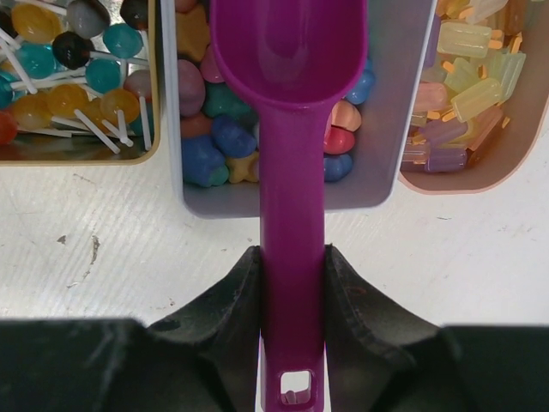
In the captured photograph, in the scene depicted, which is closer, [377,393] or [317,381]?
[377,393]

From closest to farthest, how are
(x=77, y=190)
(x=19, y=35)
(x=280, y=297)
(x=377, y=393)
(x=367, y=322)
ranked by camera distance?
(x=377, y=393)
(x=367, y=322)
(x=280, y=297)
(x=19, y=35)
(x=77, y=190)

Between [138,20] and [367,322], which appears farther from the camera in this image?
[138,20]

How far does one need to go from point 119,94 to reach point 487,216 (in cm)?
26.7

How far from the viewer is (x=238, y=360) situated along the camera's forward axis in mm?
75

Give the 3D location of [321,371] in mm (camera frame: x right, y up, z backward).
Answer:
(16, -56, -124)

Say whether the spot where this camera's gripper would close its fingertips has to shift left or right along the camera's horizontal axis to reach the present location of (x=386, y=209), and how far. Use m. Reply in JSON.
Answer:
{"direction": "right", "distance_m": 0.069}

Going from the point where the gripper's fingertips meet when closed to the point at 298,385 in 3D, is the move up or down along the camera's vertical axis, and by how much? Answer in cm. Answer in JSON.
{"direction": "down", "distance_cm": 4.1}

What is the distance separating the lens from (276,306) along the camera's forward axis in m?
0.123

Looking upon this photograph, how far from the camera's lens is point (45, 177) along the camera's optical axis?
0.187 metres

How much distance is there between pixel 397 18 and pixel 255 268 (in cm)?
12.9

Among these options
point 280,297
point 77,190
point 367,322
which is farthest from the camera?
point 77,190

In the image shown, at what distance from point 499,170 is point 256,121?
0.148 metres

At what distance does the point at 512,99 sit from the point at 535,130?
0.023 m

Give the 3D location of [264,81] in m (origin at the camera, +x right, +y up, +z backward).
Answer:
(-0.003, 0.046, -0.138)

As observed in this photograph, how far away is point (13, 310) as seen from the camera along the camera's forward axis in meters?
0.209

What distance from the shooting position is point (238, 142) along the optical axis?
0.177m

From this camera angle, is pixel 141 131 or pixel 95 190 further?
pixel 95 190

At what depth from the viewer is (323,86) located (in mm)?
137

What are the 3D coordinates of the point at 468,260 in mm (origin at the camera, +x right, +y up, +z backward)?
(160, -45, -293)

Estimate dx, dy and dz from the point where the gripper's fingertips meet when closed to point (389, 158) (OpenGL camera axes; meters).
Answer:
(0.046, 0.041, -0.021)

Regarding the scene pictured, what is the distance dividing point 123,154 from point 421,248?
0.216 m

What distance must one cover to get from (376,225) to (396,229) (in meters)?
0.018

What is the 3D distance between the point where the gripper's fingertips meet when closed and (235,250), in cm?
8.9

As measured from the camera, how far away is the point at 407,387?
0.149ft

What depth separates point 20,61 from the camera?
0.153 m

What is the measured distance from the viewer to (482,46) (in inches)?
7.25
